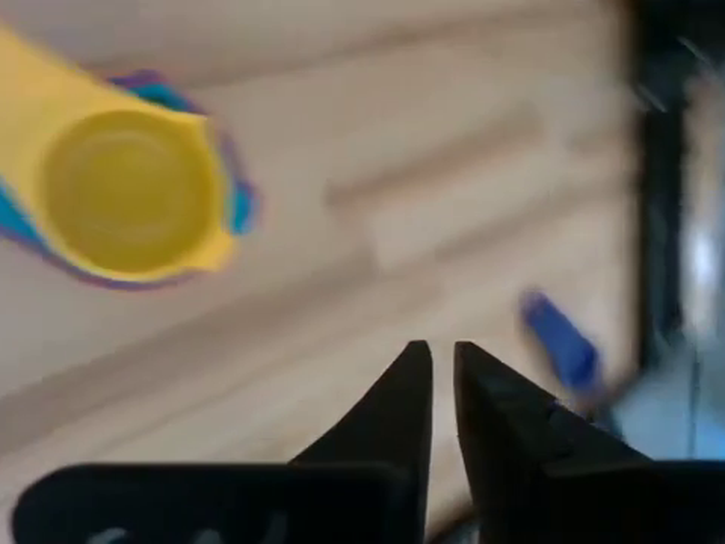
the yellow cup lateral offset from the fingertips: 12.4 centimeters to the left
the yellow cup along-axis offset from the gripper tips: 9.4 centimeters
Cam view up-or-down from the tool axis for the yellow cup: up
